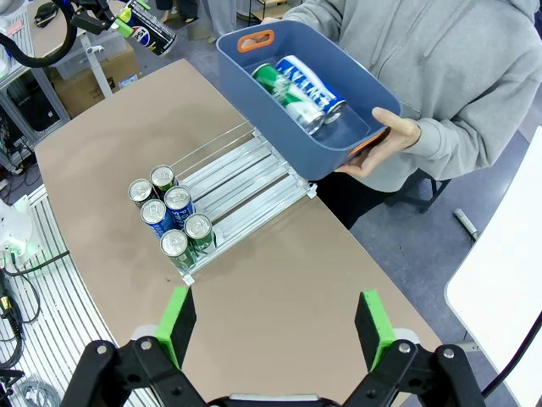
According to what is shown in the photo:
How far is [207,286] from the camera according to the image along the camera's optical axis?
65.0 cm

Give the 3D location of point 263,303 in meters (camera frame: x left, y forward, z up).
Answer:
(0.014, 0.645, -0.203)

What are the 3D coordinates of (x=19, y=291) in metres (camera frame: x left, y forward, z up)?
(0.796, 0.703, -0.256)

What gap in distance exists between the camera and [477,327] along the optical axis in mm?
654

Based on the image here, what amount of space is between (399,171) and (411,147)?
247 mm

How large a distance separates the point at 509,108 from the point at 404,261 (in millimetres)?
1424

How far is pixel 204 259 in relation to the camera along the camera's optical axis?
2.182 feet

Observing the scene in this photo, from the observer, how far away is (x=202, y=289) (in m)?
0.65

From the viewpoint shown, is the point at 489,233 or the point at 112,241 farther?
the point at 489,233

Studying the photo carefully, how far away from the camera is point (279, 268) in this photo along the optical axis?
678 millimetres

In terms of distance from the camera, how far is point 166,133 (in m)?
0.80

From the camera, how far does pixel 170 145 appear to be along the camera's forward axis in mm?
788

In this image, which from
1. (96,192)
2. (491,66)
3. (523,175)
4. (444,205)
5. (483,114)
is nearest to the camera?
(491,66)

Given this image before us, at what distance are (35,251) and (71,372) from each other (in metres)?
0.39

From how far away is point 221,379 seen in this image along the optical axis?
57.3cm

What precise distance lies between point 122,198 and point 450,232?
1.92m

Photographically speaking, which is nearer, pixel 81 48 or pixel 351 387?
pixel 351 387

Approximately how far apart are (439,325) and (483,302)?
104.7 cm

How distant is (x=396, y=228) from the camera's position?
177.0cm

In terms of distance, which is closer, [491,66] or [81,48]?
[491,66]

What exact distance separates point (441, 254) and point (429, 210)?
0.30 metres

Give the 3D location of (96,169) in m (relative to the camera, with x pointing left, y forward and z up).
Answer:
(0.482, 0.744, 0.113)

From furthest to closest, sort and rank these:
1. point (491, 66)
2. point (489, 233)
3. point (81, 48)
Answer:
point (81, 48) → point (489, 233) → point (491, 66)
